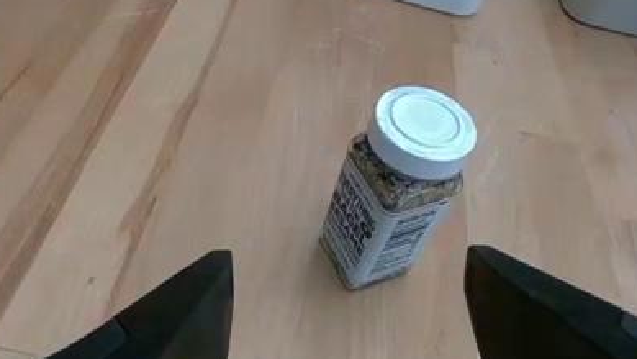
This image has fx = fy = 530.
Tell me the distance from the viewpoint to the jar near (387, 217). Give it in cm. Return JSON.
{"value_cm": 23.8}

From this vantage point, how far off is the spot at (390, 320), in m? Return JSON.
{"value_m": 0.282}

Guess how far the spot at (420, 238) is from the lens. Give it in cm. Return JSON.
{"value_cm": 26.6}

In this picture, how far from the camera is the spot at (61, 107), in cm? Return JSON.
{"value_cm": 33.3}

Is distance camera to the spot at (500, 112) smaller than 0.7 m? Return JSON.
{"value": true}

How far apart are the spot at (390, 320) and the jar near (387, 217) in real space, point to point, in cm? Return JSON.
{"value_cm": 7.3}

